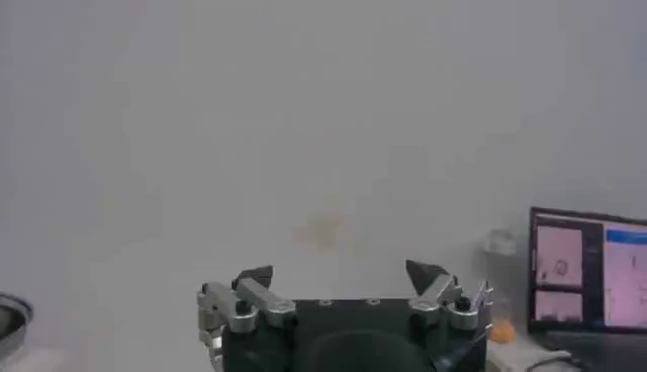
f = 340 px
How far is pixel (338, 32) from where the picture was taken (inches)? Somewhere near 25.8 inches.
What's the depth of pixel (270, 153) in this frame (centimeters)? Estimated at 64.4 centimeters.
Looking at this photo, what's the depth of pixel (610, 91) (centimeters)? Looks like 72.5 centimeters.
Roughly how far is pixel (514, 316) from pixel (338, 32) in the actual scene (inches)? Best guess: 26.6 inches.
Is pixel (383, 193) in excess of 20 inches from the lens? yes
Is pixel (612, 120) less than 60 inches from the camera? yes
